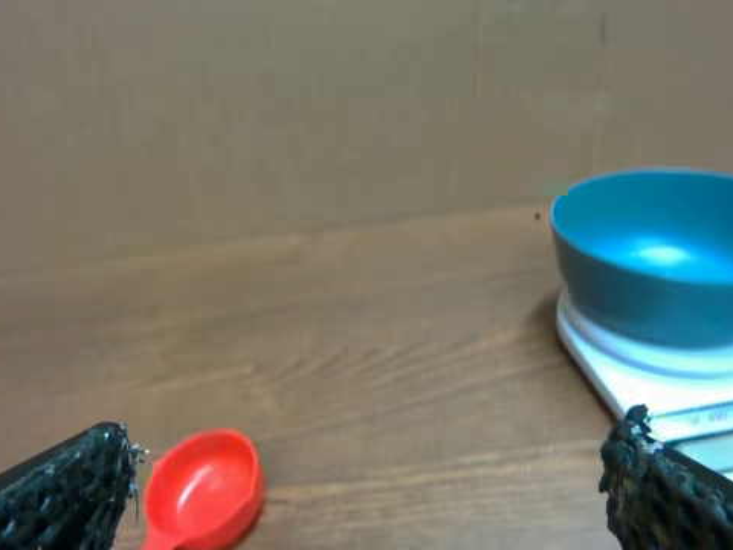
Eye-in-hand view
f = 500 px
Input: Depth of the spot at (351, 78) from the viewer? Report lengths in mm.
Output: 539
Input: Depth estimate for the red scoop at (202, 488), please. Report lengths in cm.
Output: 29
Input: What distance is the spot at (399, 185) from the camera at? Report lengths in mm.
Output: 599
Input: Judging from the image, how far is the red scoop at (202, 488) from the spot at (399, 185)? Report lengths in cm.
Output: 41
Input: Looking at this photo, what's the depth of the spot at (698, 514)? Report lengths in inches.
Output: 3
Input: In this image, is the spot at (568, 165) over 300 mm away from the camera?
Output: Yes.
